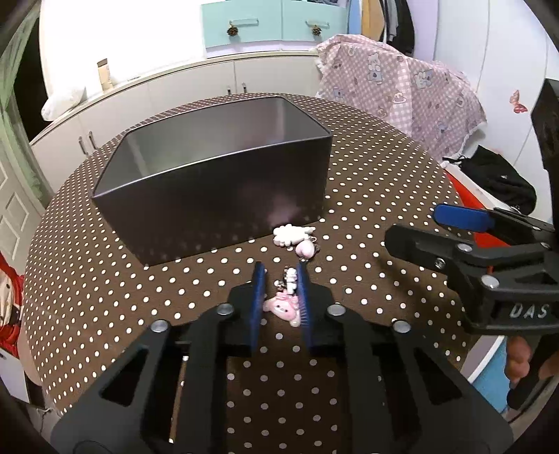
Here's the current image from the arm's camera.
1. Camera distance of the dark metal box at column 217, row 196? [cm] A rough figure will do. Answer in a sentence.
The dark metal box at column 217, row 196 is at a depth of 11 centimeters.
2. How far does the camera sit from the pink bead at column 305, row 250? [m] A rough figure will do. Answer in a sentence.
The pink bead at column 305, row 250 lies at roughly 0.13 meters from the camera.
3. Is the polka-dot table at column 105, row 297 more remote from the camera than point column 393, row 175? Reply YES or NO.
NO.
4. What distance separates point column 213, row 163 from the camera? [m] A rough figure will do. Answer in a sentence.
Looking through the camera, point column 213, row 163 is about 0.10 meters away.
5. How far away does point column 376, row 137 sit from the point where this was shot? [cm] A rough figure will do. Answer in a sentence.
The camera is separated from point column 376, row 137 by 25 centimeters.
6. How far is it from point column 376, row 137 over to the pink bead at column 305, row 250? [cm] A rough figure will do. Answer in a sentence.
Point column 376, row 137 and the pink bead at column 305, row 250 sit about 21 centimeters from each other.
